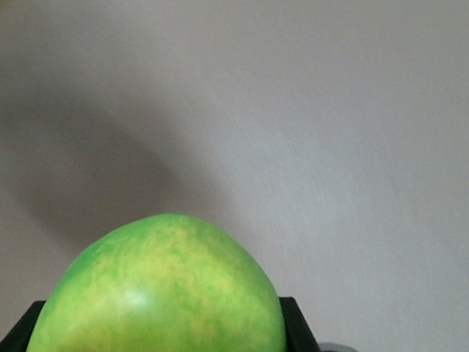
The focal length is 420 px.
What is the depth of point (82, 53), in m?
0.25
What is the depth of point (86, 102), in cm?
24.7
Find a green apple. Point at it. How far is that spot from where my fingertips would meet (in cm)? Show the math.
Where the fingertips would meet: at (165, 310), depth ≈ 16.4 cm
Green apple: at (160, 323), depth ≈ 10.2 cm
Forward = object depth - fingertip depth = 10.2 - 16.4 = -6.2 cm
Right of the fingertips ≈ 0.3 cm
Down from the fingertips ≈ -1.9 cm
Distance = √(forward² + right² + down²) = √((-6.2)² + 0.3² + (-1.9)²) = 6.5 cm
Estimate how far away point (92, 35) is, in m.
0.24
